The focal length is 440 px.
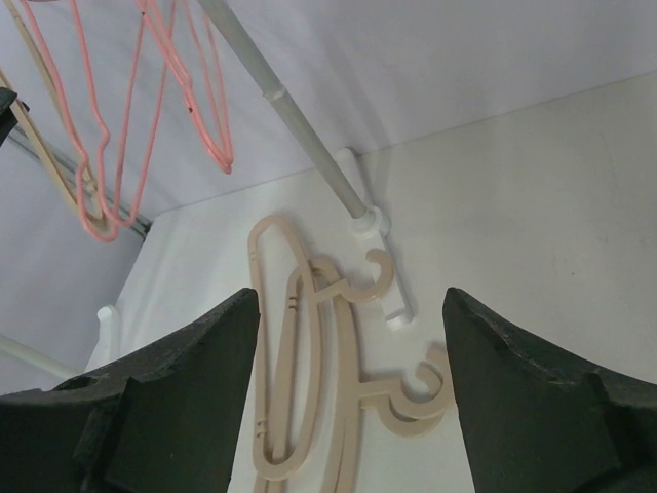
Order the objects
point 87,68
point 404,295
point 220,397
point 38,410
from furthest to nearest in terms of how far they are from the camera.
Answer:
point 87,68, point 404,295, point 220,397, point 38,410

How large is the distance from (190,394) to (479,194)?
1.865ft

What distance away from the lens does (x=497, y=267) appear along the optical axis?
1.703 ft

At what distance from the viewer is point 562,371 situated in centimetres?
7.6

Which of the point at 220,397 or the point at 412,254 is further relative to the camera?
the point at 412,254

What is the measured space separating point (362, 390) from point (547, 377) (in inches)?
18.11

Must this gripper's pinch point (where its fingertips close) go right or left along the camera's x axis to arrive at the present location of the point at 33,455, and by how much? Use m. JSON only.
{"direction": "left", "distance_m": 0.041}

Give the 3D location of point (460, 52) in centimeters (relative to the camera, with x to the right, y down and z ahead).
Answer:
(18.2, -26.5, 59.4)

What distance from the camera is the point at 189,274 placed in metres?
0.831

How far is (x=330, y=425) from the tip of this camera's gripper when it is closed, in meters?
0.412

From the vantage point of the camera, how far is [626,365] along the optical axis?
0.394 meters

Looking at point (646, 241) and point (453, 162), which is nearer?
point (646, 241)

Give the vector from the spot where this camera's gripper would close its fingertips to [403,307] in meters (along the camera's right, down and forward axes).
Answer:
(0.085, 0.058, 0.388)

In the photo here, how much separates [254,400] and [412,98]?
490 mm

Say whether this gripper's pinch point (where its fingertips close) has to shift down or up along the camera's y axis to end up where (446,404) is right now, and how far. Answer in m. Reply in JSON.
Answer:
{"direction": "down", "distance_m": 0.147}

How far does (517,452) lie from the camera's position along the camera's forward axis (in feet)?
0.264

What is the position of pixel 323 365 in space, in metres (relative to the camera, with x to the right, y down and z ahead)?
(-0.005, 0.152, 0.568)

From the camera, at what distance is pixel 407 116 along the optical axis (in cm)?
69.7

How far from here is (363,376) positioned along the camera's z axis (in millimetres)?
529

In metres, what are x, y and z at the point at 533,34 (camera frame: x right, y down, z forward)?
(0.266, -0.275, 0.555)

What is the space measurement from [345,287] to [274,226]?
230 mm

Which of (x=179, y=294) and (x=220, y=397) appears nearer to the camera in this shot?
(x=220, y=397)

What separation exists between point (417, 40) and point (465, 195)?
221 millimetres

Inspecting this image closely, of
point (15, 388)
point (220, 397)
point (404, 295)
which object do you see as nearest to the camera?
point (220, 397)

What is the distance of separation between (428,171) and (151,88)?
473mm

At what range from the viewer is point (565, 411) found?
2.45 inches

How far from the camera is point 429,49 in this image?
599mm
